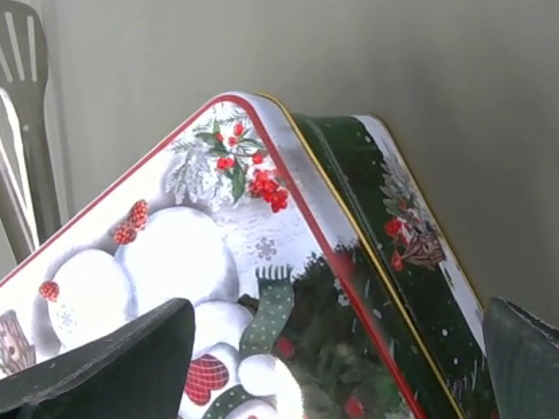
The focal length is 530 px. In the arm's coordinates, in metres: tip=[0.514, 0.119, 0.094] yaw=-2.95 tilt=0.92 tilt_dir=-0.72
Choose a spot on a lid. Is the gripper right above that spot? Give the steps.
Lid: at (230, 316)
Where the gripper would land: (337, 309)
Error right in the picture ≈ -0.027 m
Error up in the picture ≈ -0.004 m
Picture right, in the arm's axes = (cos(yaw), sin(yaw)) = (cos(-2.95), sin(-2.95)) = (-0.982, -0.190)
Picture up, in the arm's axes = (-sin(yaw), cos(yaw)) = (0.190, -0.982)
Move = error right × picture right + error up × picture up = -0.027 × (-0.982, -0.190) + (-0.004) × (0.190, -0.982) = (0.026, 0.009) m
New position = tip + move = (0.514, 0.119) + (0.026, 0.009) = (0.540, 0.128) m
Distance to move = √(0.026² + 0.009²) = 0.028 m
Lined up (within 0.02 m)? 0.028 ≥ 0.02, so no
